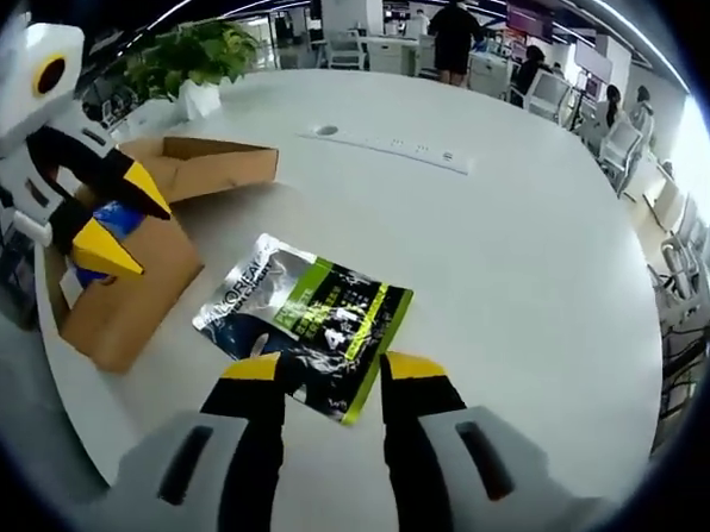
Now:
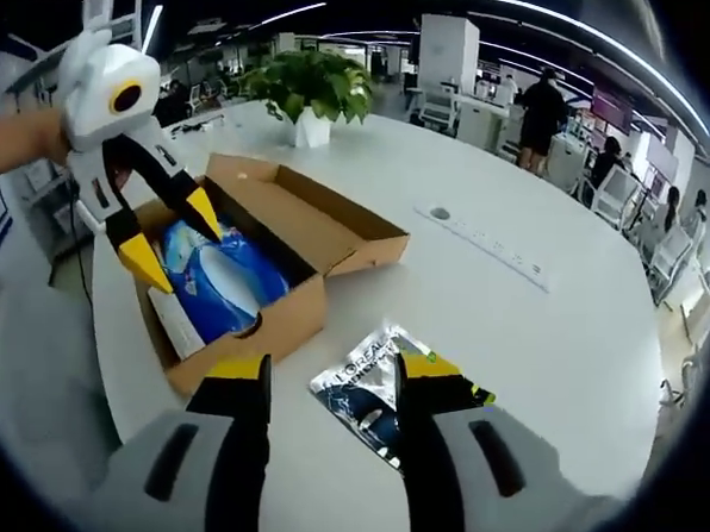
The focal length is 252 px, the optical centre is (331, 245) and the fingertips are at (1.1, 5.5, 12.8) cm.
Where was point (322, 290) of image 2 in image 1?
[180, 230]
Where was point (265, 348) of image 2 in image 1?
[147, 296]
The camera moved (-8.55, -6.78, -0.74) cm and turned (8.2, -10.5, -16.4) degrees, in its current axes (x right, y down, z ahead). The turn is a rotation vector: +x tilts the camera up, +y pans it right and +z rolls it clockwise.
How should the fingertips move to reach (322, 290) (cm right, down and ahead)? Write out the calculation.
Same point in image 1: (180, 230)
Lens distortion: too large to triangulate
Estimated depth ~ 22.3 cm
Right of the camera = (x - centre x) * depth / focal length = (322 - 331) * 22.3 / 252 = -0.8 cm
Down from the camera = (y - centre y) * depth / focal length = (290 - 245) * 22.3 / 252 = 4.0 cm
From the fingertips = (right, down, depth) - fingertips = (-0.8, 4.0, 22.3) - (1.1, 5.5, 12.8) = (-1.9, -1.5, 9.5) cm
Is that point where the fingertips would close? no
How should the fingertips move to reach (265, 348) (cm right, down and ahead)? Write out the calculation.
Same point in image 1: (147, 296)
Lens distortion: too large to triangulate
Estimated depth ~ 20.3 cm
Right of the camera ~ -5.9 cm
Down from the camera ~ 9.1 cm
From the fingertips = (right, down, depth) - fingertips = (-5.9, 9.1, 20.3) - (1.1, 5.5, 12.8) = (-7.0, 3.6, 7.5) cm
Is that point where the fingertips would close? no
